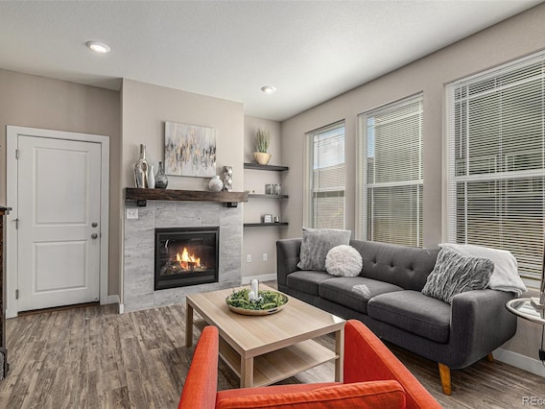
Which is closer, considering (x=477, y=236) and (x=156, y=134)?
(x=477, y=236)

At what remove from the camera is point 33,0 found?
2295 mm

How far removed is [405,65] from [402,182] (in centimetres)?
124

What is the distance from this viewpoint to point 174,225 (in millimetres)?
3895

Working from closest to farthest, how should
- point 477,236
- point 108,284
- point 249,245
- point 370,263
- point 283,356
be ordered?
1. point 283,356
2. point 477,236
3. point 370,263
4. point 108,284
5. point 249,245

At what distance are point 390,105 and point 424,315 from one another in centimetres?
238

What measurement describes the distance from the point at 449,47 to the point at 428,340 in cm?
257

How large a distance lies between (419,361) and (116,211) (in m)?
3.64

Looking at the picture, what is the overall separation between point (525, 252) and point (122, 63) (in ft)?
13.4

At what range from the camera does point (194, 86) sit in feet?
12.7

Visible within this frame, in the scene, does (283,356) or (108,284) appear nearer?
(283,356)

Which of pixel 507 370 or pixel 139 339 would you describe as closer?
pixel 507 370

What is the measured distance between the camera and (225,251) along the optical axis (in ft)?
13.9

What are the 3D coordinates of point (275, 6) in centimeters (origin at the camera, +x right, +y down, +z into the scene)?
(3, -146, 230)

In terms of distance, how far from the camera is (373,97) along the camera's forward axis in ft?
12.0

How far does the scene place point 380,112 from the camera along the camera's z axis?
3.70m

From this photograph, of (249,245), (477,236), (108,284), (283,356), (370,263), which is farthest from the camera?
(249,245)

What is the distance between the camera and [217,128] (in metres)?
4.25

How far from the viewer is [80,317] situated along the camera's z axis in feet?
11.3

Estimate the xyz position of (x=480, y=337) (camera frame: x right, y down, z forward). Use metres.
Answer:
(1.33, 0.85, 1.97)

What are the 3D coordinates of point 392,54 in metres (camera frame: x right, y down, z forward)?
(1.17, -1.46, 3.02)

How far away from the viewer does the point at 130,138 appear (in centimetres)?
366

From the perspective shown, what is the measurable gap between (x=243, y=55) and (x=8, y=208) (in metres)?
2.33
